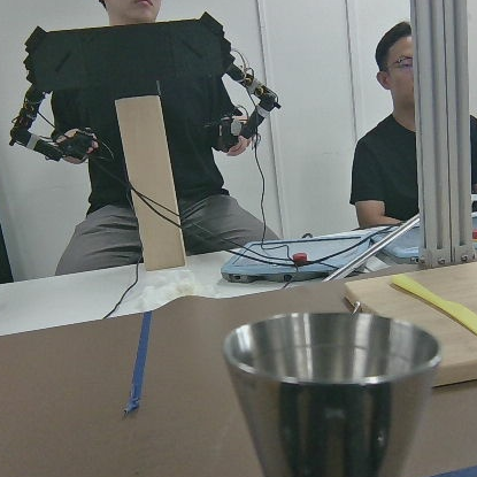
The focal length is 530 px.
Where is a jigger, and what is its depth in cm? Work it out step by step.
Position in the image: (332, 386)
Endpoints: (245, 417), (420, 417)
Size in pixels = 420 − 245 = 175 px
True size ≈ 4.2 cm
Depth = focal length × true size ÷ size in pixels = 530 × 4.2 ÷ 175 = 12.7 cm
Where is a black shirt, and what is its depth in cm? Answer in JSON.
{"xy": [385, 156], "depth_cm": 177.8}
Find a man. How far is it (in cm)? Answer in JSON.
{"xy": [383, 199], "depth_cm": 178.3}
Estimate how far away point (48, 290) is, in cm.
118.9
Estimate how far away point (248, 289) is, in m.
1.04
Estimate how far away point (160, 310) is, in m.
0.67
